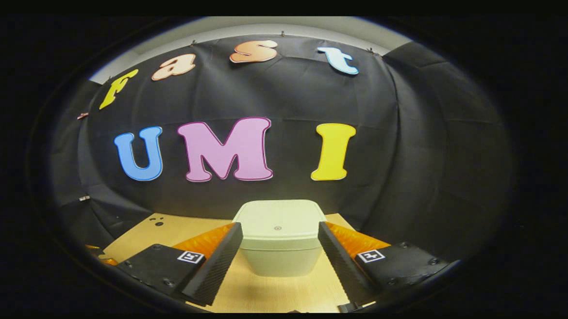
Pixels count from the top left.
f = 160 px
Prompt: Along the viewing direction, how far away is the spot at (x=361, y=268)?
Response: Roughly 5.8 cm

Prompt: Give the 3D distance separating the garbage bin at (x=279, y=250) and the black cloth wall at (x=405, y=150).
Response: Roughly 76.7 cm

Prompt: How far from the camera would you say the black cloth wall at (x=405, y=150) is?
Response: Roughly 60.1 cm

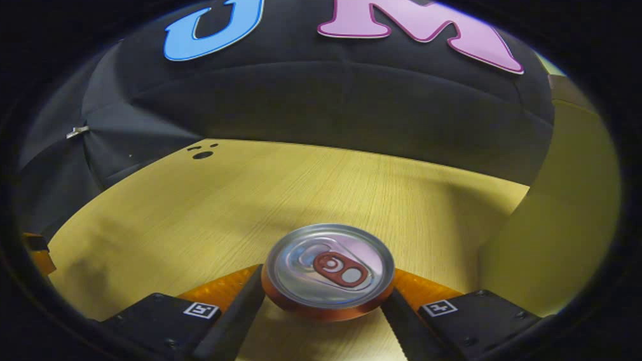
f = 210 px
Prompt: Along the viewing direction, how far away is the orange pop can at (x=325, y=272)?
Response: Roughly 9.1 cm

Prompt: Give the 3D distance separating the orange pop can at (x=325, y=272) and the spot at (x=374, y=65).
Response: Roughly 36.7 cm

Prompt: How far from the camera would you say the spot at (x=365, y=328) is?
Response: Roughly 12.8 cm

